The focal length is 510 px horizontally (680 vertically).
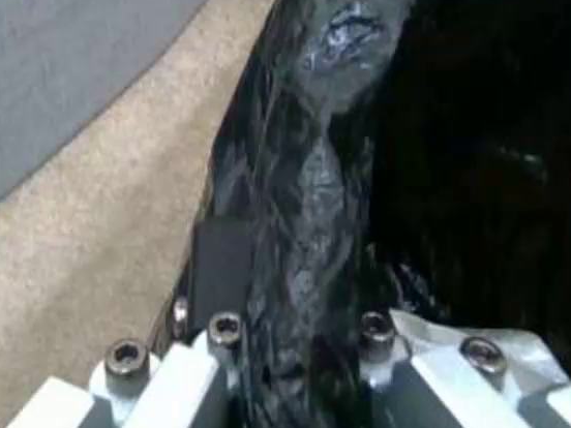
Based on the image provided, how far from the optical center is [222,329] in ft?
0.324

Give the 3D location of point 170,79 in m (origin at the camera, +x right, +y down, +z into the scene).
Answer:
(-0.146, -0.128, 0.625)

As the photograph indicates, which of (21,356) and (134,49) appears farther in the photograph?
(134,49)

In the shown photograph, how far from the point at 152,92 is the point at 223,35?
0.422ft

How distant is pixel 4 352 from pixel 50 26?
0.755 ft

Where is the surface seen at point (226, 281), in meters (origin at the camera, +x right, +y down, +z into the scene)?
(-0.013, 0.011, 0.106)

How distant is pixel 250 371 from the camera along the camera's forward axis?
0.093m

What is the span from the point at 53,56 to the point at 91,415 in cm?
46.1

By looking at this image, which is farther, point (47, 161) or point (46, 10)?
point (47, 161)

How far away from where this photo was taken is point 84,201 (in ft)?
1.696

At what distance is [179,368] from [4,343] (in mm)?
420

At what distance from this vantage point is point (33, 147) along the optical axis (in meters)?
0.503

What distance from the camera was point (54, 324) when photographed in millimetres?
447

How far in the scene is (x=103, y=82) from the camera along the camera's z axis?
554 millimetres

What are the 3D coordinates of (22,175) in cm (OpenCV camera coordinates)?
(-27.9, -3.1, 50.6)

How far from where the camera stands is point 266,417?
3.50 inches

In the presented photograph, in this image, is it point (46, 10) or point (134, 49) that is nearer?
point (46, 10)

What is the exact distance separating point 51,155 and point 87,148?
4.0 centimetres

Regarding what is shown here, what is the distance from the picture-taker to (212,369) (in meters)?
0.088

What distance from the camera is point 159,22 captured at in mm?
600
